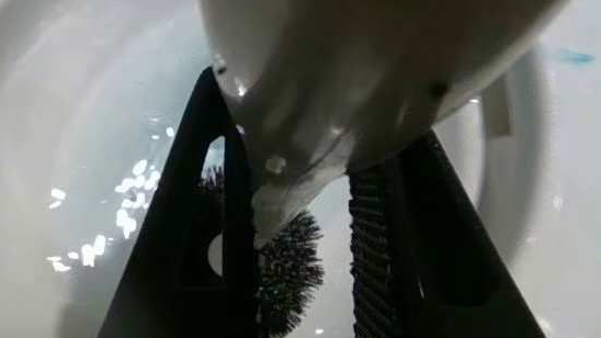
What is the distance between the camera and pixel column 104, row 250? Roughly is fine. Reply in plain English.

It's about 45 cm away.

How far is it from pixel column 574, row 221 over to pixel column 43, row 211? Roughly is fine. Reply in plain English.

It comes to 30 cm.

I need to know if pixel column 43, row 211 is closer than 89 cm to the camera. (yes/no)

Yes

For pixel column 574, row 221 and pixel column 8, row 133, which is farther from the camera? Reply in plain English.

Pixel column 8, row 133 is further.

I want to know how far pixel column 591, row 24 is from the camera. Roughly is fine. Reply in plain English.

Looks like 35 cm.

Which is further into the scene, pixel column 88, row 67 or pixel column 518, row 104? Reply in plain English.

It's pixel column 88, row 67.

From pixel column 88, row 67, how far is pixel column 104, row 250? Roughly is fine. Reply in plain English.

That's roughly 12 cm.

